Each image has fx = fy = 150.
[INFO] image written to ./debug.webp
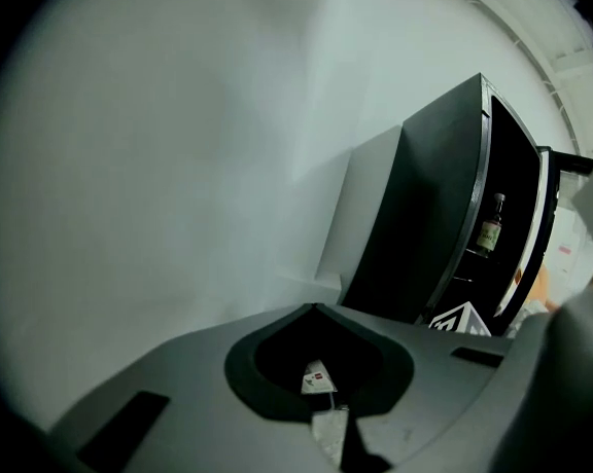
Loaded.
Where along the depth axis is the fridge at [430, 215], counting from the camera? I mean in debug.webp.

It's about 265 millimetres away.

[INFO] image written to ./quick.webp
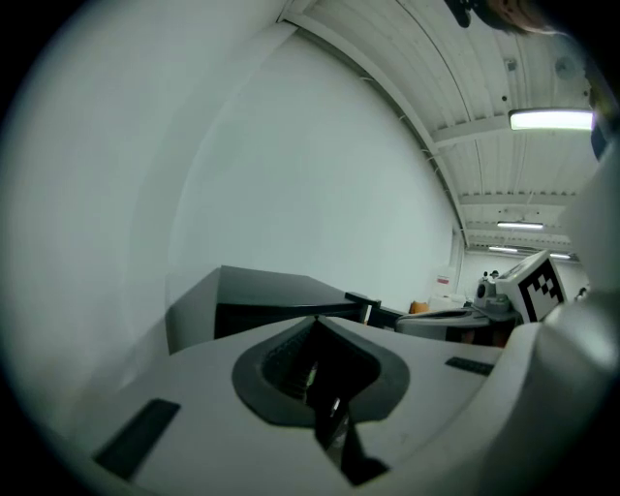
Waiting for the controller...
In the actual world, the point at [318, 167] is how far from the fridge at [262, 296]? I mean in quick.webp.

About 637 millimetres.

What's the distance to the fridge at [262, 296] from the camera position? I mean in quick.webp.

Depth: 273 millimetres.

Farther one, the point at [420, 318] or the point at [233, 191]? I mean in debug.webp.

That would be the point at [233, 191].

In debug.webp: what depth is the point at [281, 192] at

It's 454 millimetres away.

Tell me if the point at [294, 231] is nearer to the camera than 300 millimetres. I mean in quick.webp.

No

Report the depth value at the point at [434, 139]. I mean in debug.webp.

Depth: 259 millimetres.

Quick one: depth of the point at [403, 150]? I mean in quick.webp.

I'd say 1127 millimetres.

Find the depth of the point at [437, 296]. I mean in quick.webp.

Estimated at 1733 millimetres.

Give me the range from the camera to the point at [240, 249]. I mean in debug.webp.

It's 468 millimetres away.

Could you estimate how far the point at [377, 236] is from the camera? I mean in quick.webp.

Roughly 946 millimetres from the viewpoint.

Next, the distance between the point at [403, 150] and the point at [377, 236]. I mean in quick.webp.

I get 979 millimetres.

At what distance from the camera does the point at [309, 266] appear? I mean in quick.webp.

Around 686 millimetres.

